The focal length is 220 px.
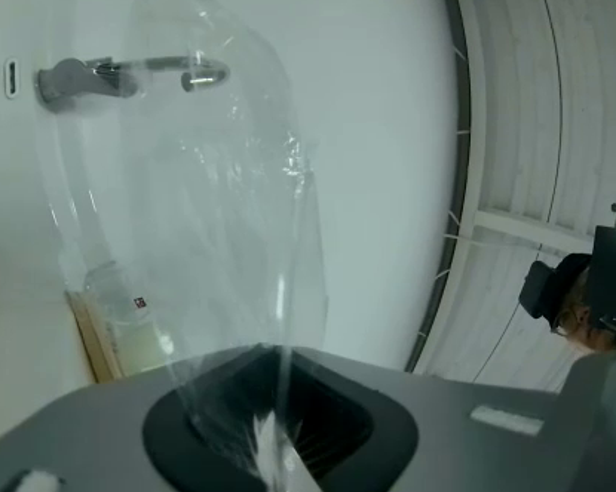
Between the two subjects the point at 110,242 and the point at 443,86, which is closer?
the point at 110,242

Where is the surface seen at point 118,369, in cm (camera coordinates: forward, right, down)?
(19.6, -22.7, 15.8)

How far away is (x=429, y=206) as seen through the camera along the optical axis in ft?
3.828

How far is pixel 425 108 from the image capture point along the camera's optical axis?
0.897 meters

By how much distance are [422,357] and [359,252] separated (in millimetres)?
1765

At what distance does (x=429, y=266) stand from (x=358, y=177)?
1.083 metres

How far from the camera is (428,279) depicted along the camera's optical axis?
152.4cm

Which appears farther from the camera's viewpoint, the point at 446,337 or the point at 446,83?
the point at 446,337

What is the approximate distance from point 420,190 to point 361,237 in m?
0.497

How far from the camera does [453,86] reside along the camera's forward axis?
3.656 feet

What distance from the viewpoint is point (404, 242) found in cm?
105.0

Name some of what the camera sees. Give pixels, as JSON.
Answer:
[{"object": "clear plastic bag", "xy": [189, 203]}]

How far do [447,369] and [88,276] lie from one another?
2597 mm

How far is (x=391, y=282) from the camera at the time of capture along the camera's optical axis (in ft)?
3.543

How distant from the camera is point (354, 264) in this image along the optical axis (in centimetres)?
80.3

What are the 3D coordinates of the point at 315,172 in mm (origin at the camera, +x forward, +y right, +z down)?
(562, 22, -189)

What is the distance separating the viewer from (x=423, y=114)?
0.895 meters
